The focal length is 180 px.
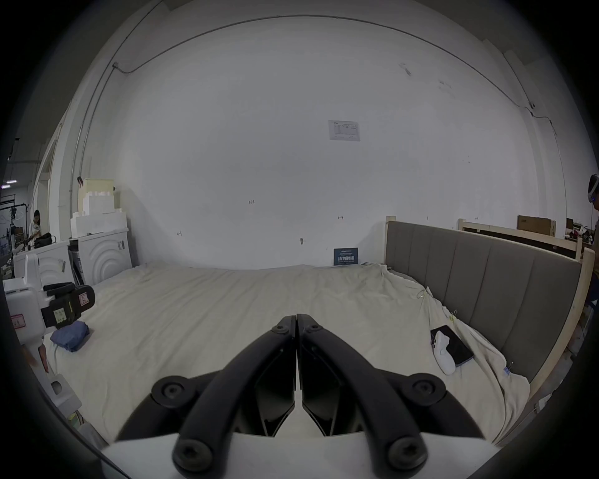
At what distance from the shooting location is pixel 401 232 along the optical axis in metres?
0.897

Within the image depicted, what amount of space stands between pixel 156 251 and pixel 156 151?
0.912 meters

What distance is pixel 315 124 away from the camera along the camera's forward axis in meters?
1.088

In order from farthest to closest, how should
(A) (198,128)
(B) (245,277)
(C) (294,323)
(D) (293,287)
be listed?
(A) (198,128)
(B) (245,277)
(D) (293,287)
(C) (294,323)

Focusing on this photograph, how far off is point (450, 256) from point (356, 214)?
748mm

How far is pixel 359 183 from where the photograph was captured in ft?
3.772

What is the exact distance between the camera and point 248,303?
27.66 inches

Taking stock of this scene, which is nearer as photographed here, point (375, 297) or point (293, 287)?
point (375, 297)

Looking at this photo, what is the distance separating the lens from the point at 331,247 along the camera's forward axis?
1222 mm

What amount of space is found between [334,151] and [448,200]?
106.3 cm

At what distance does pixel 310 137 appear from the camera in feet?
3.628

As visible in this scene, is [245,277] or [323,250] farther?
[323,250]

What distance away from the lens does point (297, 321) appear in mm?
98

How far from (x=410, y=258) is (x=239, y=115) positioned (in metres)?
1.482

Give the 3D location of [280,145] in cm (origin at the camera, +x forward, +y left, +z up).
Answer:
(111.9, 13.3, 65.6)

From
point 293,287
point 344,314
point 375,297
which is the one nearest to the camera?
point 344,314

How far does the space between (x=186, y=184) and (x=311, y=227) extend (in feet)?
3.398

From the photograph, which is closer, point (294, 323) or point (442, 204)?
point (294, 323)

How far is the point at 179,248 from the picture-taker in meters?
1.245

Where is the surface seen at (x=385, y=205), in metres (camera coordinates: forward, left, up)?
(1.167, -0.613, 0.248)

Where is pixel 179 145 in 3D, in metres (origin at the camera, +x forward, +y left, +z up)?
(1.113, 0.995, 0.785)

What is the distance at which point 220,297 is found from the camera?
2.420 ft

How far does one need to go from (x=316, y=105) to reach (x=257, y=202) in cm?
84.7
